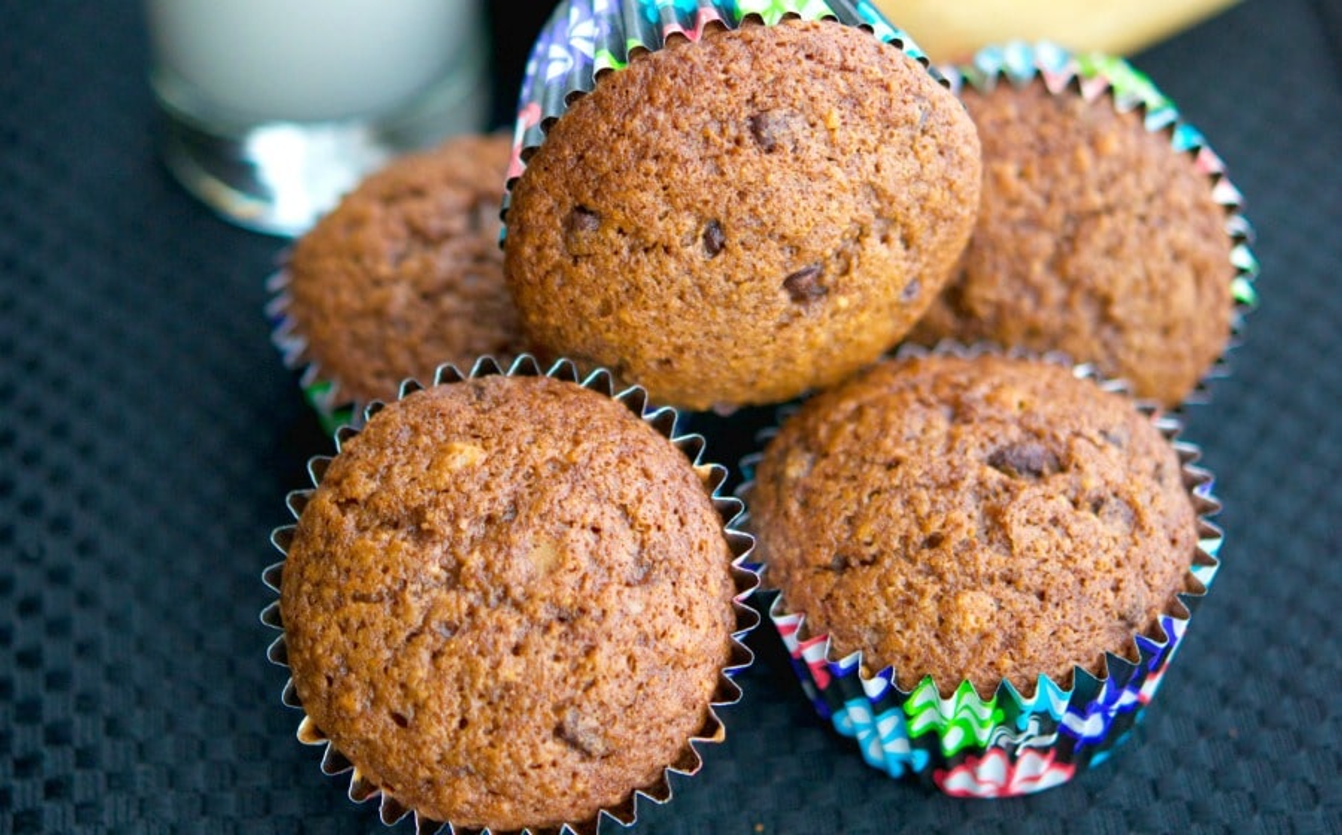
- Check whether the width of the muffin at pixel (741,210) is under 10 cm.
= Yep.
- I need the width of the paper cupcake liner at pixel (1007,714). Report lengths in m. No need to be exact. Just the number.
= 0.07
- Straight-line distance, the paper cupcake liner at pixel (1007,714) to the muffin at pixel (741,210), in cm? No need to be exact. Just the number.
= 8
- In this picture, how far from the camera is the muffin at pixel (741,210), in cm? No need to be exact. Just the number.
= 26
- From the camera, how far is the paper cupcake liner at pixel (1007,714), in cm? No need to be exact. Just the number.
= 28
